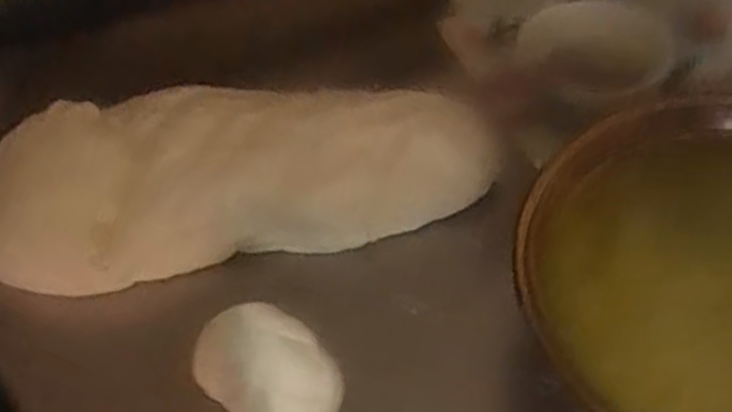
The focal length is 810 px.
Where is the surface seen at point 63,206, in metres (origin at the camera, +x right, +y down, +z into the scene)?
(-0.190, 0.000, 0.517)

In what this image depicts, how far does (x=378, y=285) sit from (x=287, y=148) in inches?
4.10

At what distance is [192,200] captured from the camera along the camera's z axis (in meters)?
0.521

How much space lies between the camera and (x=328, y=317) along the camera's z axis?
1.654ft

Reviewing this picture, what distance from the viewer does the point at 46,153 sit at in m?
0.520

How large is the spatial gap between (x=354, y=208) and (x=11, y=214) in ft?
0.708

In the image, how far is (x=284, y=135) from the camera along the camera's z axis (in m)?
0.516

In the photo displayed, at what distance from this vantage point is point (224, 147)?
1.702 ft

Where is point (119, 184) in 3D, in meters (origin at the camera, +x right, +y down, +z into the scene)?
(-0.156, -0.014, 0.519)

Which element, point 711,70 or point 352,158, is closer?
point 352,158

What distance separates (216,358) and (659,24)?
394mm

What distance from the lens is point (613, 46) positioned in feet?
2.006

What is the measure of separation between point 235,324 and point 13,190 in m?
0.184

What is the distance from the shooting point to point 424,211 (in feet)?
1.677

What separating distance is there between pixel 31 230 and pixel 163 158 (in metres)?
0.095

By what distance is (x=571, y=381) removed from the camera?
1.464ft

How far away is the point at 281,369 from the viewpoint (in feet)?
1.404

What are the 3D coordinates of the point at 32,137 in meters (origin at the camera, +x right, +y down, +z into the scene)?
(-0.211, -0.043, 0.523)

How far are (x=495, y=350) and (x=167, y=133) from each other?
0.246m

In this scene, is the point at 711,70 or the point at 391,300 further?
the point at 711,70
